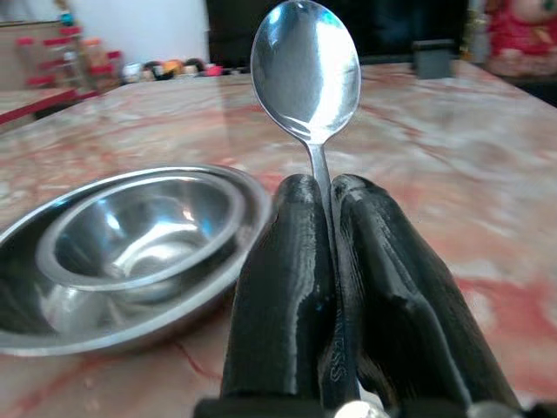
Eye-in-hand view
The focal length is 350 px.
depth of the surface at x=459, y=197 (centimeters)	30
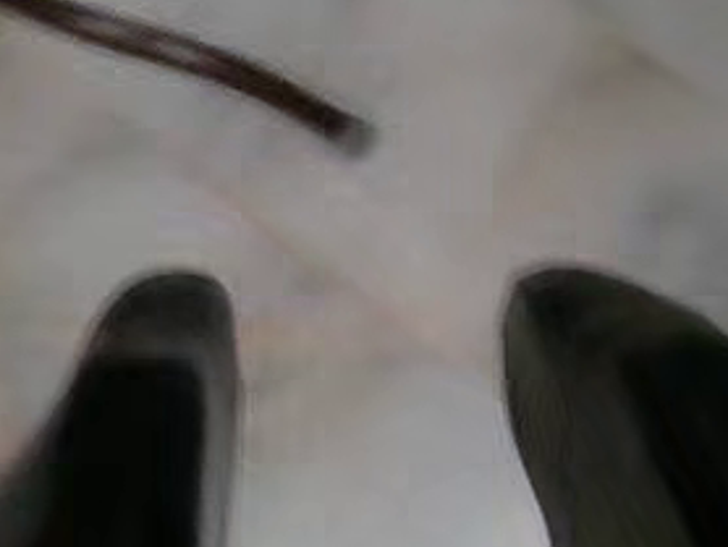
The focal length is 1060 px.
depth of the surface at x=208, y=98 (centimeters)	74
